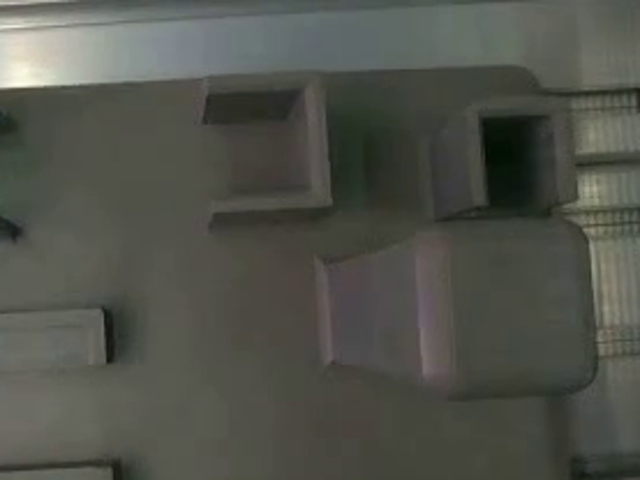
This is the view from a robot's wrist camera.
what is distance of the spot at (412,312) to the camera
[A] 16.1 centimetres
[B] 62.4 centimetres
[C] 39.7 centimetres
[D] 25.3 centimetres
A
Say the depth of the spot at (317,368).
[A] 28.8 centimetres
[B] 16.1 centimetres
A
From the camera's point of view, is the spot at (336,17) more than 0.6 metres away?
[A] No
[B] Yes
A
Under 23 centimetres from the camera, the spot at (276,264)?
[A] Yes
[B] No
B
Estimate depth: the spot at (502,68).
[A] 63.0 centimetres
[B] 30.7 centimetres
B
